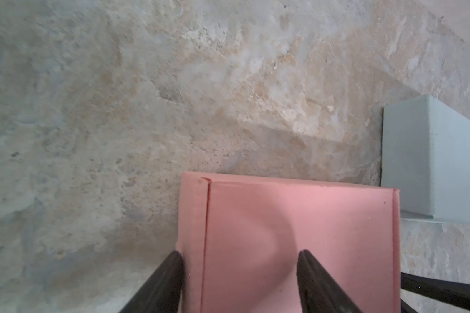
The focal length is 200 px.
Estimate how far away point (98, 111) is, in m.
0.10
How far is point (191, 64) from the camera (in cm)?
12.8
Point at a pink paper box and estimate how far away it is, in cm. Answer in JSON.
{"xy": [248, 220], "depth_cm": 9.0}
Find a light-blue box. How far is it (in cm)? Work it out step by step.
Pixel: (437, 150)
Endpoints: (437, 221), (439, 101)
Size in the image = sqrt((439 - 437)**2 + (221 - 101)**2) = 120 px
True size ~ 10.4 cm
Distance from the camera = focal length * true size / size in the image = 200 * 10.4 / 120 = 17.3 cm
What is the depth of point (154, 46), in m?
0.12
